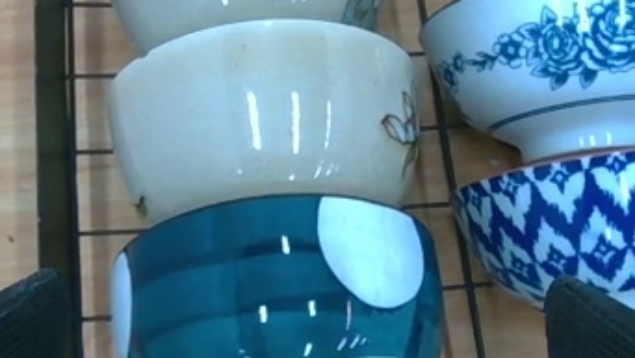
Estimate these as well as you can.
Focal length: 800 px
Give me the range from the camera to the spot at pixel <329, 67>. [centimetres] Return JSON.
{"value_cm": 25.4}
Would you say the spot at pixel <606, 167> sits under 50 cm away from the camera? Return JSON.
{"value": true}
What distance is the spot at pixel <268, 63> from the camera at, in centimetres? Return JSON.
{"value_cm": 25.0}
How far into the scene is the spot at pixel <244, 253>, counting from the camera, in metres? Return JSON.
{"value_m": 0.232}
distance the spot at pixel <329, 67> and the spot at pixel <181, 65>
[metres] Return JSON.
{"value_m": 0.047}
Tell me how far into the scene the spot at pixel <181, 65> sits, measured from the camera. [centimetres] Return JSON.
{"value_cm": 25.4}
